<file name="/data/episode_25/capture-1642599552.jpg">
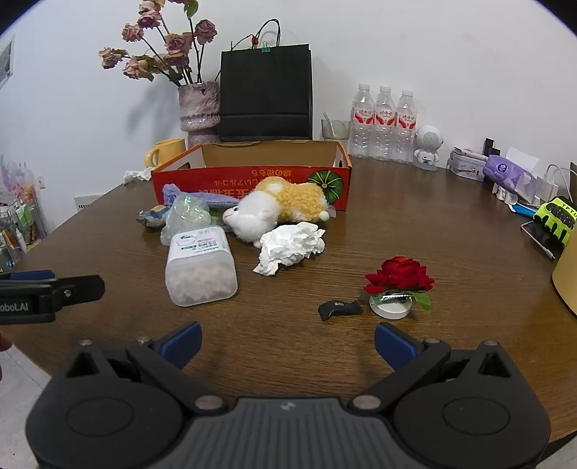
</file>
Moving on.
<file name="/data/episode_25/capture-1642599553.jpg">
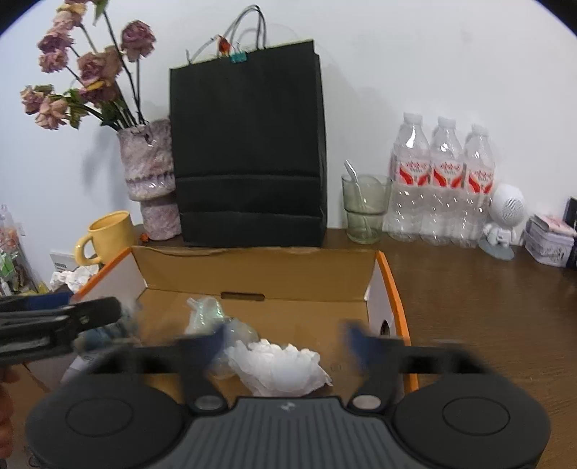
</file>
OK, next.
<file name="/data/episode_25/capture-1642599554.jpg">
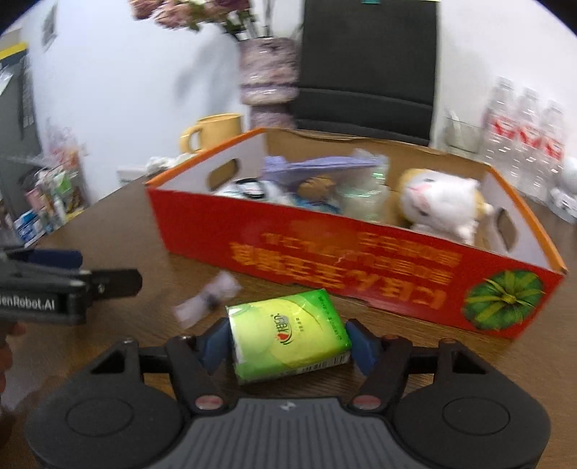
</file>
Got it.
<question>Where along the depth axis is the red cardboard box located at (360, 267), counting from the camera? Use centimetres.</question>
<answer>About 16.5 cm from the camera.</answer>
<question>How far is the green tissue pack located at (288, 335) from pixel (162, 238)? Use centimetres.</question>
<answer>About 16.8 cm.</answer>
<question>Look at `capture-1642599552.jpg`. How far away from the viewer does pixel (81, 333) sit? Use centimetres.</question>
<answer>20.6 cm from the camera.</answer>
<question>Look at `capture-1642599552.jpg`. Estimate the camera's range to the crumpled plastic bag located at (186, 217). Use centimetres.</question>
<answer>Depth: 28.6 cm.</answer>
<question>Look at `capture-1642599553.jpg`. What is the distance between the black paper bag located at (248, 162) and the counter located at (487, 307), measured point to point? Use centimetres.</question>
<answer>Roughly 40.3 cm.</answer>
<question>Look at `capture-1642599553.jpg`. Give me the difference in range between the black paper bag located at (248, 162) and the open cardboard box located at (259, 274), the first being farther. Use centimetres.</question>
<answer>Around 7.0 cm deeper.</answer>
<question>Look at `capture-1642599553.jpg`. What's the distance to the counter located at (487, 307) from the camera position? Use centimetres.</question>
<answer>I'd estimate 28.7 cm.</answer>
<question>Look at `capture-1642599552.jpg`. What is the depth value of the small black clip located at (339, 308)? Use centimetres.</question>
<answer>About 23.1 cm from the camera.</answer>
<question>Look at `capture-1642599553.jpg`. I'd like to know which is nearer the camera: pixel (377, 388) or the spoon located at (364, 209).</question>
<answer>Pixel (377, 388) is nearer.</answer>
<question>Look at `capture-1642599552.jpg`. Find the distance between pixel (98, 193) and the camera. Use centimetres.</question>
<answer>It's about 103.8 cm away.</answer>
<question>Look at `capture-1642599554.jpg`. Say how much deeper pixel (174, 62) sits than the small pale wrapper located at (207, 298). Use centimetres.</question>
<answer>Pixel (174, 62) is 42.4 cm farther back.</answer>
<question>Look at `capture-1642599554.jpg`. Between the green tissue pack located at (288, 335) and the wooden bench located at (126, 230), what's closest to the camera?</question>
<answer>The green tissue pack is in front.</answer>
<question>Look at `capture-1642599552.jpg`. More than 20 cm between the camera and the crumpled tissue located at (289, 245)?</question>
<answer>Yep.</answer>
